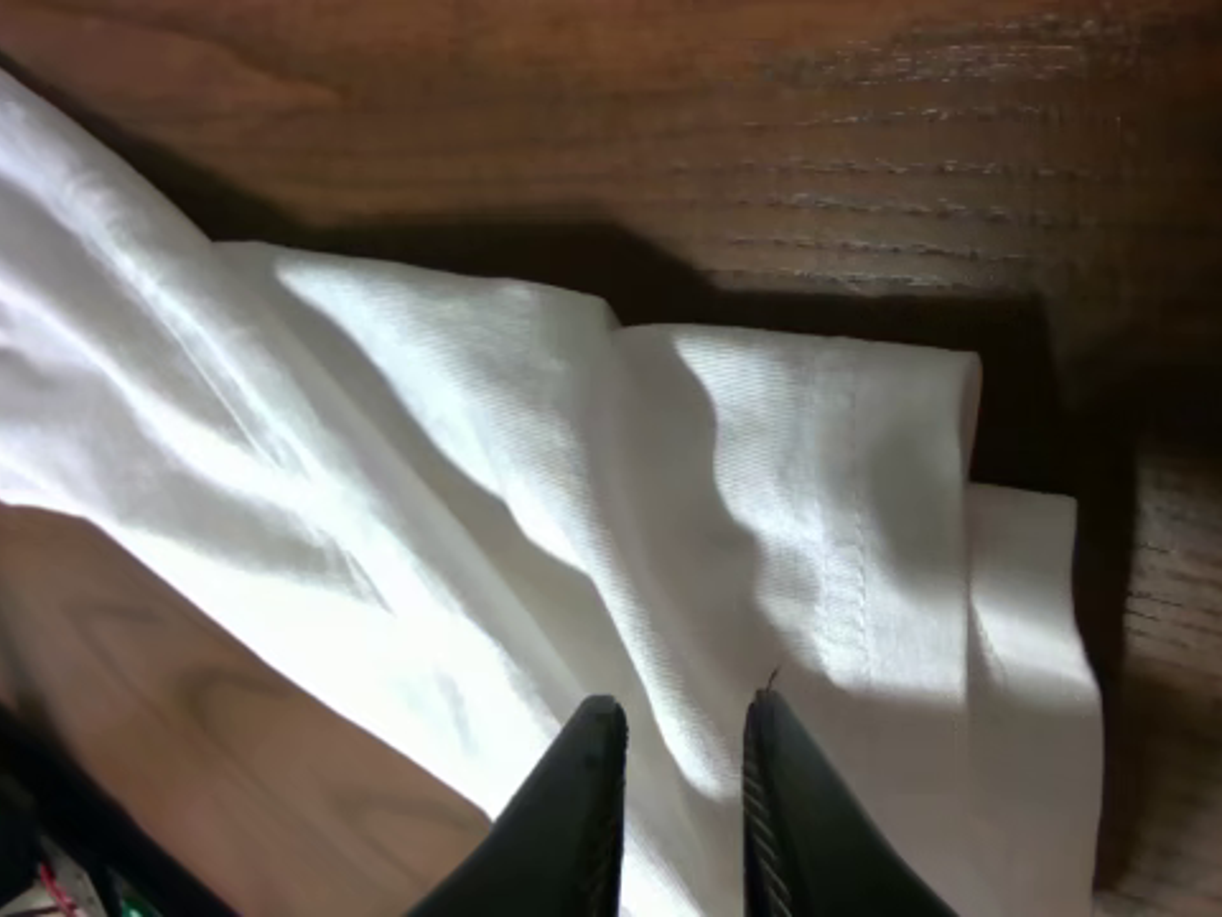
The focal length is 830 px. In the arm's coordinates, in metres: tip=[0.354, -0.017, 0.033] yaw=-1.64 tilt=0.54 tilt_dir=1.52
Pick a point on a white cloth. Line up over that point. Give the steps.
White cloth: pixel (507, 505)
Going straight down, the gripper lands at: (808, 601)
Offset right in the image ≈ -0.056 m
Offset up in the image ≈ 0.001 m
Image right, in the arm's axes = (cos(yaw), sin(yaw)) = (cos(-1.64), sin(-1.64)) = (-0.069, -0.998)
Image up, in the arm's axes = (-sin(yaw), cos(yaw)) = (0.998, -0.069)
Move = offset right · image right + offset up · image up = -0.056 · (-0.069, -0.998) + 0.001 · (0.998, -0.069) = (0.005, 0.056) m
Goal = tip + move = (0.354, -0.017) + (0.005, 0.056) = (0.359, 0.039) m
Length of the move = √(0.005² + 0.056²) = 0.056 m
Already lined up (within 0.02 m)? 0.056 ≥ 0.02, so no
